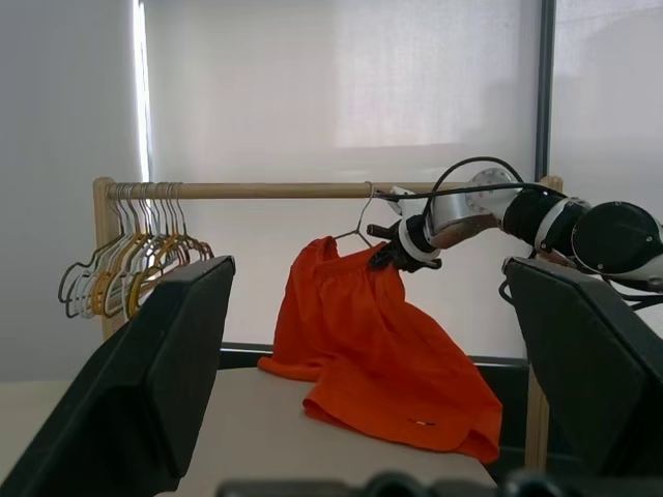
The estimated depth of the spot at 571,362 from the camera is eight centimetres.
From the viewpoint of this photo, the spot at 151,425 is six centimetres away.
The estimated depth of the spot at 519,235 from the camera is forty-three centimetres.
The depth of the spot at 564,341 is eight centimetres.
